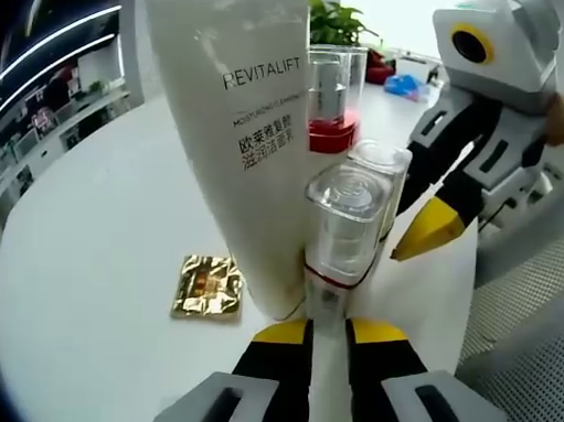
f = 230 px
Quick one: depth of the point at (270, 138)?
Around 6.7 cm.
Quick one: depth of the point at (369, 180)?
Around 8.4 cm.
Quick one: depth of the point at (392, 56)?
Around 106.9 cm.
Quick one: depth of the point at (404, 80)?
Around 58.5 cm.
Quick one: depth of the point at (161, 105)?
Around 71.4 cm.
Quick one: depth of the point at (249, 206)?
Around 7.3 cm.
